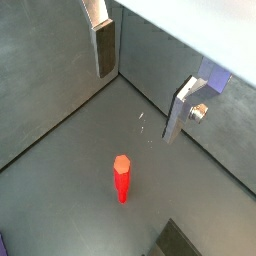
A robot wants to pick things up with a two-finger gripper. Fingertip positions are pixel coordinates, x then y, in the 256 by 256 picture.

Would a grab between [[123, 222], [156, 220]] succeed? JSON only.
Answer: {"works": false, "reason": "misses"}

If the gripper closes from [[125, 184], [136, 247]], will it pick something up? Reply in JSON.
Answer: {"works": false, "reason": "finger_hits_object"}

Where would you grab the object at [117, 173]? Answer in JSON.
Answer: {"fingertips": [[107, 177], [136, 176]]}

